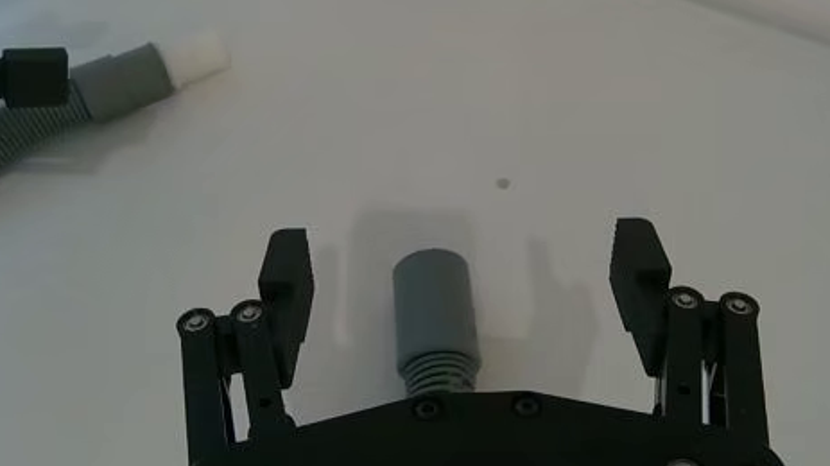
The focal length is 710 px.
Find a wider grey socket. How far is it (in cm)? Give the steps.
Location: (436, 303)
Edges: (394, 323), (475, 318)
Size in the image = sqrt((475 - 394)^2 + (323 - 318)^2) = 81 px
Real size ≈ 2.5 cm
Depth = focal length * real size / size in the image = 710 * 2.5 / 81 = 21.9 cm
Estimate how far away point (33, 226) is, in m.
0.272
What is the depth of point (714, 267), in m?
0.263
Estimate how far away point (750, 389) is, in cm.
13.1
